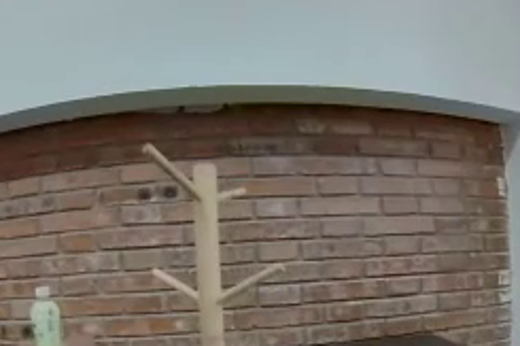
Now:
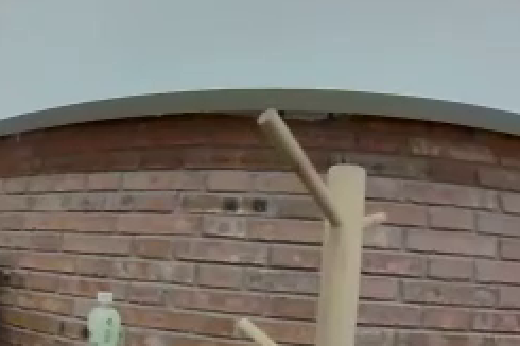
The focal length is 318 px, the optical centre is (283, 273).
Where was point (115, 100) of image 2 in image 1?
[28, 111]
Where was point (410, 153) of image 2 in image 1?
[298, 133]
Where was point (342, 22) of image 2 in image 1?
[228, 23]
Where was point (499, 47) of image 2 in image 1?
[369, 34]
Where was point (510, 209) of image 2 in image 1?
[388, 171]
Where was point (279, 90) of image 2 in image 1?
[176, 89]
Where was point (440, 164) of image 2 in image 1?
[324, 140]
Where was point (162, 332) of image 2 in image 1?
[97, 318]
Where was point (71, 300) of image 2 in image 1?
[8, 304]
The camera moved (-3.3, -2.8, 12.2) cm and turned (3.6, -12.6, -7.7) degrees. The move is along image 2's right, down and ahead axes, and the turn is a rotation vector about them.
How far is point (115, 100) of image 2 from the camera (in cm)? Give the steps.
In image 1: (28, 111)
Lens distortion: too large to triangulate
Depth: about 67.2 cm
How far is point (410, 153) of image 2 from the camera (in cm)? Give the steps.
In image 1: (298, 133)
Lens distortion: too large to triangulate
Depth: about 71.9 cm
